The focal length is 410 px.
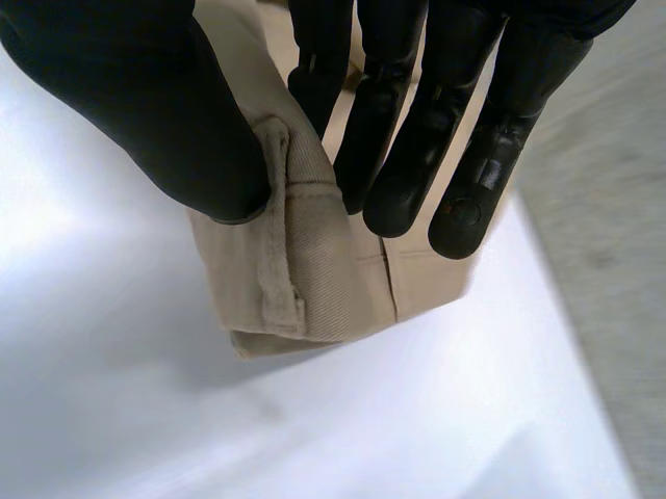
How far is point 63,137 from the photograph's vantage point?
22.9 centimetres

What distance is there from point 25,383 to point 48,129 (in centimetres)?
13.5

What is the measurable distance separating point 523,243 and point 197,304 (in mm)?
492

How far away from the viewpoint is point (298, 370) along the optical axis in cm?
27.3

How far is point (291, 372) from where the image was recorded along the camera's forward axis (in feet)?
0.885

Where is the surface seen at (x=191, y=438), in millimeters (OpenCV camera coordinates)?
(-74, 103, 218)

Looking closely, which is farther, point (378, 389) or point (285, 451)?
point (378, 389)

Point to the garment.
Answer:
(324, 282)

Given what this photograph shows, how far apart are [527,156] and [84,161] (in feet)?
1.925

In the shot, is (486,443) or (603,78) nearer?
(486,443)

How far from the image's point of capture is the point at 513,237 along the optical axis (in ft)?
1.857

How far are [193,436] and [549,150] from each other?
1.937ft

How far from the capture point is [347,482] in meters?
0.267

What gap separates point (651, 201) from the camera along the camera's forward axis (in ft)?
1.660

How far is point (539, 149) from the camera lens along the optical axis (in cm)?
59.9

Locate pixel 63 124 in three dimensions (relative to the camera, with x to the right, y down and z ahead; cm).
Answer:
(-15.1, -7.0, 23.2)

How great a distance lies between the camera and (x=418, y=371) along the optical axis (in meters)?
0.345

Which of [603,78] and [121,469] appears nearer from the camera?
[121,469]
